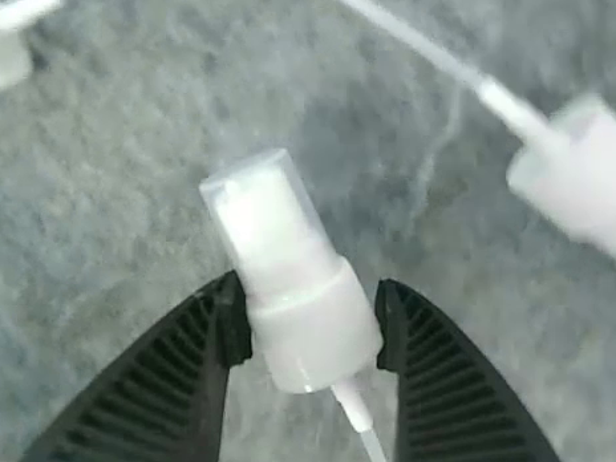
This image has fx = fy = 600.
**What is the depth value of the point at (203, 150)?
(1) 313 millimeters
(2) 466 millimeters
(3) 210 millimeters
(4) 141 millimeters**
(4)

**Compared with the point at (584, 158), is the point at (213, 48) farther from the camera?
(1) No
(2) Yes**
(2)

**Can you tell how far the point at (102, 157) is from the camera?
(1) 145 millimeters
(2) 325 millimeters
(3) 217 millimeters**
(1)

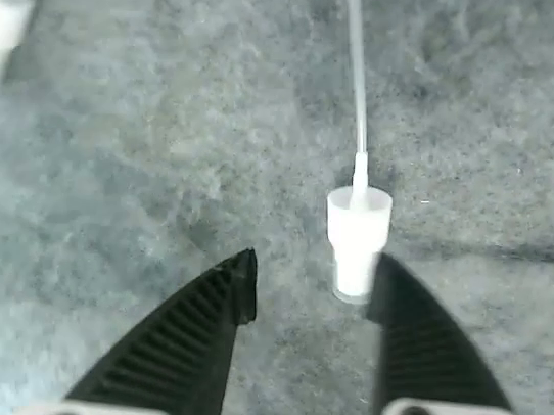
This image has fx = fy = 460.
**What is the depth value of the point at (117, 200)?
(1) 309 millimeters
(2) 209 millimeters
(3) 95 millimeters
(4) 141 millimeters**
(2)

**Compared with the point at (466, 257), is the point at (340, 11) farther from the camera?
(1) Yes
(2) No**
(2)

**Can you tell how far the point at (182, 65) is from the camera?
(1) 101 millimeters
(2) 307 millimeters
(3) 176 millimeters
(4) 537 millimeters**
(3)

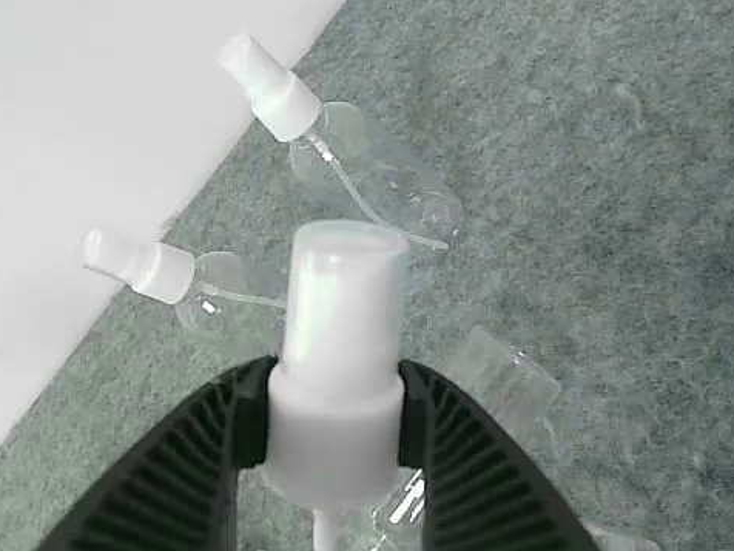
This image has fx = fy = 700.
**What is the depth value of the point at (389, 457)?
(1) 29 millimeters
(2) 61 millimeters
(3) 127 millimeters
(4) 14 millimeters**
(3)

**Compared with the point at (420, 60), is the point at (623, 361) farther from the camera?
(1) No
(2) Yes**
(1)

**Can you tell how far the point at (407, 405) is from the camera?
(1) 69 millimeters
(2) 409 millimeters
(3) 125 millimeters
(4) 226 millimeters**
(3)

